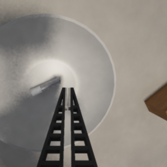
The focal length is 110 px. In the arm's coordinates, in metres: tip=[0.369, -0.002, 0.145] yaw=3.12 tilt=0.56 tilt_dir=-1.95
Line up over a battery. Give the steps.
Battery: at (45, 86)
Going straight down, the gripper lands at: (61, 80)
Offset right in the picture ~ -0.024 m
Offset up in the picture ~ -0.006 m
Picture right, in the arm's axes = (cos(yaw), sin(yaw)) = (cos(3.12), sin(3.12)) = (-1.000, 0.022)
Picture up, in the arm's axes = (-sin(yaw), cos(yaw)) = (-0.022, -1.000)
Move = offset right * picture right + offset up * picture up = -0.024 * (-1.000, 0.022) + (-0.006) * (-0.022, -1.000) = (0.024, 0.005) m
New position = tip + move = (0.369, -0.002) + (0.024, 0.005) = (0.393, 0.003) m
Distance to move = sqrt(0.024**2 + 0.005**2) = 0.025 m
Lined up before the move (within 0.02 m)? 0.025 >= 0.02, so no
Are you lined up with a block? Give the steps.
Block: at (166, 102)
Going straight down, the gripper lands at: (61, 80)
Offset right in the picture ~ 0.186 m
Offset up in the picture ~ -0.042 m
Picture right, in the arm's axes = (cos(yaw), sin(yaw)) = (cos(3.12), sin(3.12)) = (-1.000, 0.022)
Picture up, in the arm's axes = (-sin(yaw), cos(yaw)) = (-0.022, -1.000)
Move = offset right * picture right + offset up * picture up = 0.186 * (-1.000, 0.022) + (-0.042) * (-0.022, -1.000) = (-0.185, 0.046) m
New position = tip + move = (0.369, -0.002) + (-0.185, 0.046) = (0.184, 0.044) m
Distance to move = sqrt((-0.185)**2 + 0.046**2) = 0.191 m
Lined up (within 0.02 m)? 0.191 >= 0.02, so no
